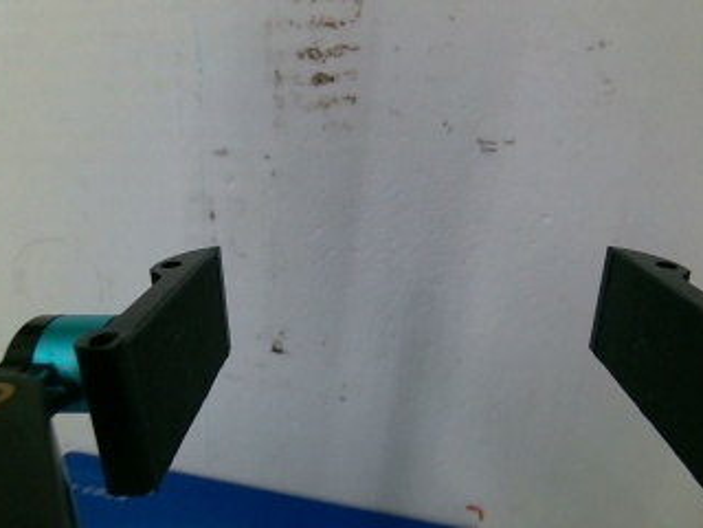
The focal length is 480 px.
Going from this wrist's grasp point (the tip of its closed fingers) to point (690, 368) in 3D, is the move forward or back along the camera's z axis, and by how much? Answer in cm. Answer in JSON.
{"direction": "back", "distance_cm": 3.7}

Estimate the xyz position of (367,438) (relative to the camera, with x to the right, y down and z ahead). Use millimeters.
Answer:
(9, 93, 254)

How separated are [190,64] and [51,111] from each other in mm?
80

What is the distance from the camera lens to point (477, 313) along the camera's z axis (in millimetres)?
228

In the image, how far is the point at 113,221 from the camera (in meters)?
0.255

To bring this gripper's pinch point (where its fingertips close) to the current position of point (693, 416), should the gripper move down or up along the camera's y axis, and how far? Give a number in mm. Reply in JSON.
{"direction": "down", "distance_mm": 17}

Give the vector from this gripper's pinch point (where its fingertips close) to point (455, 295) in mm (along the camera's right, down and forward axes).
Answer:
(37, 8, 115)

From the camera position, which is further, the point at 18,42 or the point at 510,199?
the point at 18,42

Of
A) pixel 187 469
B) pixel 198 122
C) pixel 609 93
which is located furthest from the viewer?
pixel 187 469

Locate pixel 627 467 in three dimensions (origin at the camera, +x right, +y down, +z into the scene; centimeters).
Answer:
(13.7, 10.1, 23.0)

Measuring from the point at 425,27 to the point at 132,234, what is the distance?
0.583 ft

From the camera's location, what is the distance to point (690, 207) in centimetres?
20.1

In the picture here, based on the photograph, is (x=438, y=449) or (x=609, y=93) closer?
(x=609, y=93)

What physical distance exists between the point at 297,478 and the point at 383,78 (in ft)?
0.706

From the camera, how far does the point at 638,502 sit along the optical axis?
0.233 metres

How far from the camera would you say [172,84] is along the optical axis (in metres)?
0.233

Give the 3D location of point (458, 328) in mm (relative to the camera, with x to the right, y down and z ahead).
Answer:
(52, 32, 232)

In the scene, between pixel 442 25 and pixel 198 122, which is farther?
pixel 198 122

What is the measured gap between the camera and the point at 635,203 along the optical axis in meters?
0.205

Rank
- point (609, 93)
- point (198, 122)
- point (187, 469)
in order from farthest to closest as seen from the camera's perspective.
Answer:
1. point (187, 469)
2. point (198, 122)
3. point (609, 93)

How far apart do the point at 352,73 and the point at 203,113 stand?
0.247 feet

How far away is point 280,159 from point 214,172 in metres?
0.035

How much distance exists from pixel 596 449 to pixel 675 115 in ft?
0.525

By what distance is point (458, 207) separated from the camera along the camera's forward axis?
22.0 cm

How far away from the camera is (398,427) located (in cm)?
24.9

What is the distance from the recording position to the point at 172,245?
251 millimetres

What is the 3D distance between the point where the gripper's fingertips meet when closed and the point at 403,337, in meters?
0.129
